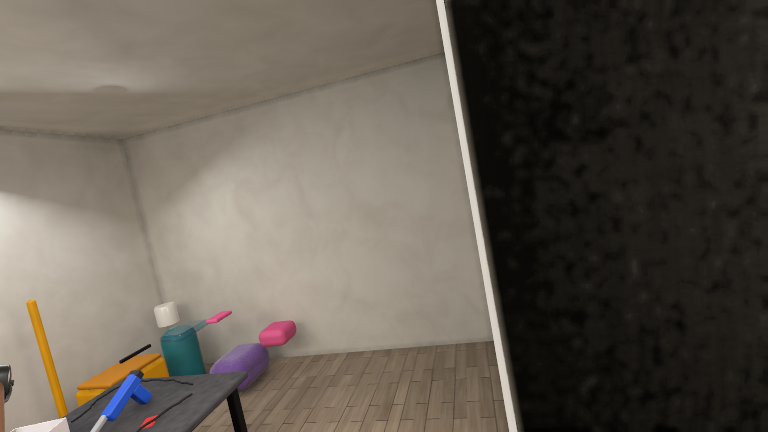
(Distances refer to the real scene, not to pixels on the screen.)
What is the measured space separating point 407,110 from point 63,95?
8.230ft

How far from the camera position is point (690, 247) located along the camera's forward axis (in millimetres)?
89

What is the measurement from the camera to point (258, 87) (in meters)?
3.065

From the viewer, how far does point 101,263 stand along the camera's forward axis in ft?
11.393

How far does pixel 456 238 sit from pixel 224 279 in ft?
8.115

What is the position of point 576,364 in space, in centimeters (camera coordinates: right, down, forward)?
(12.9, 9.9, 24.1)

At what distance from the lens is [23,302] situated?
2.839 meters

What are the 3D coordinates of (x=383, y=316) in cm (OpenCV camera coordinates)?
(-0.5, 97.8, 350.6)

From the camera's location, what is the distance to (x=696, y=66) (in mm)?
76

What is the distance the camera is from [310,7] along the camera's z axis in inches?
76.09

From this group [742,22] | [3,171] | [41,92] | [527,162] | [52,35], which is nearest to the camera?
[742,22]

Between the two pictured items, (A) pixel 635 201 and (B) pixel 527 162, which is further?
(B) pixel 527 162

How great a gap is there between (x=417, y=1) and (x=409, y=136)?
1.252 m

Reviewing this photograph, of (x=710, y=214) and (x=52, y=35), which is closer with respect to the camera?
(x=710, y=214)

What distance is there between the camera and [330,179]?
343.9 centimetres

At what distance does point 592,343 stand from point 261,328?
4.054m

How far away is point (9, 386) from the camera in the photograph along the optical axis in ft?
2.951

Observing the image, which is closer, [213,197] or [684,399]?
[684,399]

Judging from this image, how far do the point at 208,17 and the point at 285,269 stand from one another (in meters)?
2.406

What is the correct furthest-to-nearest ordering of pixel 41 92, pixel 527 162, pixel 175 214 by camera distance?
1. pixel 175 214
2. pixel 41 92
3. pixel 527 162

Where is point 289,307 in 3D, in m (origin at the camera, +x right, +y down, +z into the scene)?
(-0.975, 0.944, 3.717)

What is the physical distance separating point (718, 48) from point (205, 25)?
7.599 feet

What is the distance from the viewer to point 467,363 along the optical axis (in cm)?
300.9
